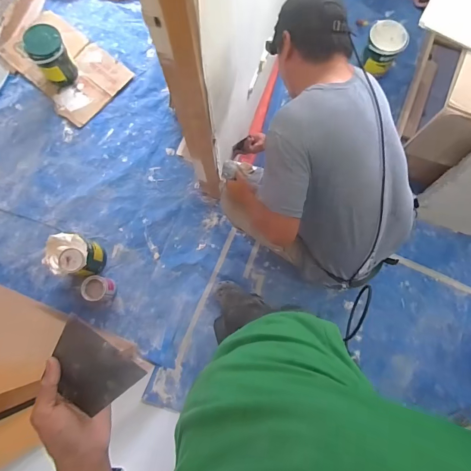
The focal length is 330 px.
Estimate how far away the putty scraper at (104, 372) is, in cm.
39.6
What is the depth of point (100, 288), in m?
1.435
